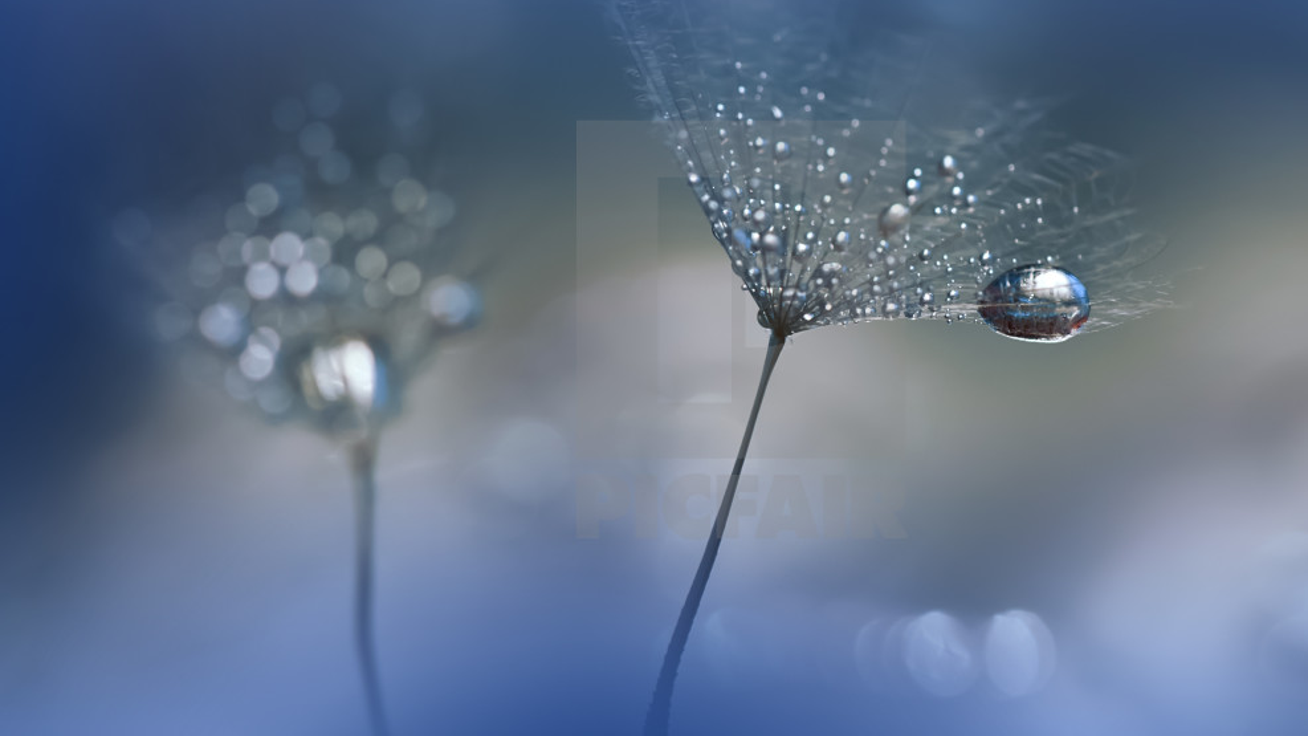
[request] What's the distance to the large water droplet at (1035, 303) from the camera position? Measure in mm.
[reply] 18 mm
